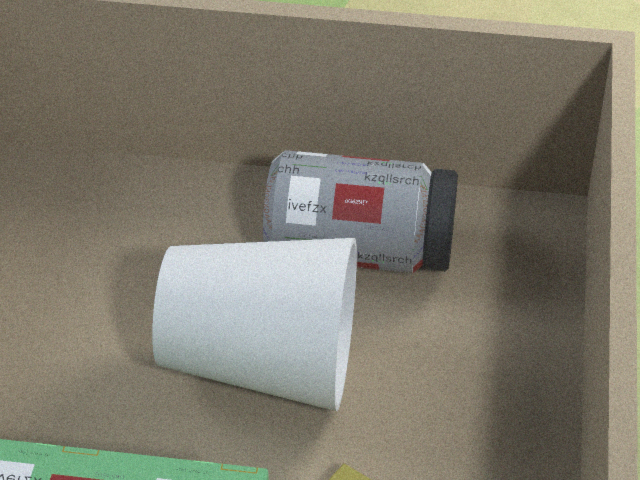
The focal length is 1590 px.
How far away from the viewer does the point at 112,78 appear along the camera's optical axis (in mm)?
958

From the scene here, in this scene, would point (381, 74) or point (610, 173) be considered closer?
point (610, 173)

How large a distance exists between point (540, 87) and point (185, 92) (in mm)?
212

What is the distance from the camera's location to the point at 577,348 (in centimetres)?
88.3

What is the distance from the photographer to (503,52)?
90.4cm

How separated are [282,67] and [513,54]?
13.5 cm

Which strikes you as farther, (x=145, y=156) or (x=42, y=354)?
(x=145, y=156)

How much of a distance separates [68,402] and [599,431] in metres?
0.29

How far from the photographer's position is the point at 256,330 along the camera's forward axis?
0.80 metres

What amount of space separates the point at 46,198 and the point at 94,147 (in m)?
0.05

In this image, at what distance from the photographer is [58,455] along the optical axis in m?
0.71

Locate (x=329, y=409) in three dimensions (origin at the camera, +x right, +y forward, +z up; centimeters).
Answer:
(0.5, 83.1, -8.9)

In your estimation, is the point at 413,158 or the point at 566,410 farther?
the point at 413,158

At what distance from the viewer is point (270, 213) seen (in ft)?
2.92

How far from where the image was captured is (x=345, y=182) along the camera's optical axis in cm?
88.8

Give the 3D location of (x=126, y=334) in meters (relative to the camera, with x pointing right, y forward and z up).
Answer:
(-0.108, 0.890, -0.053)

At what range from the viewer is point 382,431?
2.761ft
